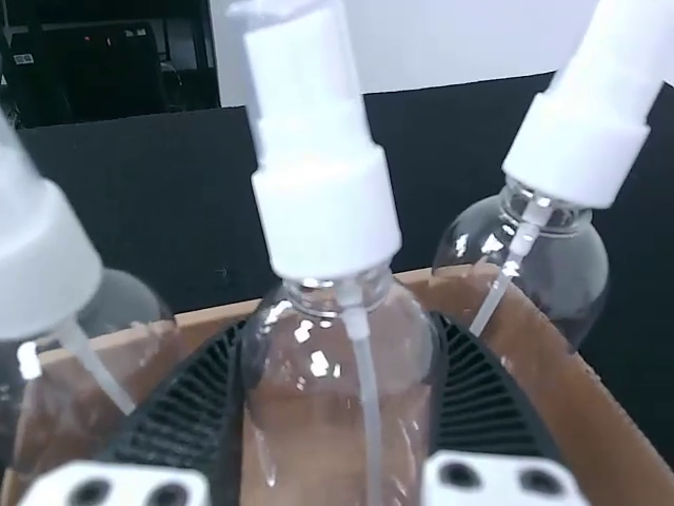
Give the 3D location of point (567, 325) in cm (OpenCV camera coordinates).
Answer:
(5.8, 1.9, 11.7)

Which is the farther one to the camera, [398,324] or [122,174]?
[122,174]

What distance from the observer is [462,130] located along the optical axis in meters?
0.312

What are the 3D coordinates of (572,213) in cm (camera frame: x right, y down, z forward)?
(5.3, -0.7, 10.5)

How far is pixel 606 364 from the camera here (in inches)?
7.79

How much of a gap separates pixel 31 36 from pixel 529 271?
1.342 metres

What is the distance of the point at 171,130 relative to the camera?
303mm

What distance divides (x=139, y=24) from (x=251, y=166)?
1.146 metres

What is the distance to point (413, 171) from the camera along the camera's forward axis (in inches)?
11.27

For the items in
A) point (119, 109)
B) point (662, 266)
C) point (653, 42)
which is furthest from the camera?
point (119, 109)

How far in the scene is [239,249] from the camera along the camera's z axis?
0.235 meters

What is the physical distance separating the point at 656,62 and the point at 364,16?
1.136 meters

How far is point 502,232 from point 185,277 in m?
0.155

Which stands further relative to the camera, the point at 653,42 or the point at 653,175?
the point at 653,175

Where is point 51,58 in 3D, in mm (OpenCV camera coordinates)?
(-671, -453, 1147)

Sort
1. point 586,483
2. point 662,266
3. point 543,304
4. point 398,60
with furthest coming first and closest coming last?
point 398,60 → point 662,266 → point 586,483 → point 543,304

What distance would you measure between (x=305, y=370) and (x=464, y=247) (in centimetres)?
5.2

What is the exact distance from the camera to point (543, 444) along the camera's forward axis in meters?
0.082

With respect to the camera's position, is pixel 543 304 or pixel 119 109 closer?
pixel 543 304

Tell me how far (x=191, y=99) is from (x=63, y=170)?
121.8 centimetres

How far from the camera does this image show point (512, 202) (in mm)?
111

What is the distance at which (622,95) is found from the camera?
0.090m

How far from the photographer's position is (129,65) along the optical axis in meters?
1.243
